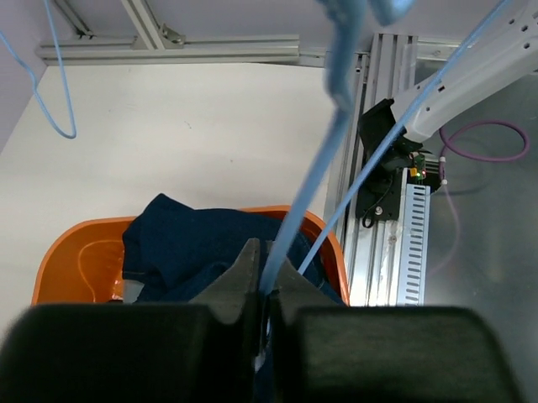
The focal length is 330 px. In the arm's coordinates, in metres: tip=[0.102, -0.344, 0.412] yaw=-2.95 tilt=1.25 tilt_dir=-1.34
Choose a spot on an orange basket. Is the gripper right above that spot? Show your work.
Orange basket: pixel (76, 252)
Going straight down, the gripper lands at: (294, 311)
Error right in the image ≈ -0.297 m
Error up in the image ≈ 0.066 m
Image right, in the arm's axes = (cos(yaw), sin(yaw)) = (cos(-2.95), sin(-2.95)) = (-0.982, -0.190)
Image up, in the arm's axes = (-sin(yaw), cos(yaw)) = (0.190, -0.982)
Move = error right · image right + error up · image up = -0.297 · (-0.982, -0.190) + 0.066 · (0.190, -0.982) = (0.304, -0.008) m
New position = tip + move = (0.102, -0.344) + (0.304, -0.008) = (0.406, -0.352) m
Length of the move = √(0.304² + (-0.008)²) = 0.304 m
Lined up (within 0.02 m)? 0.304 ≥ 0.02, so no
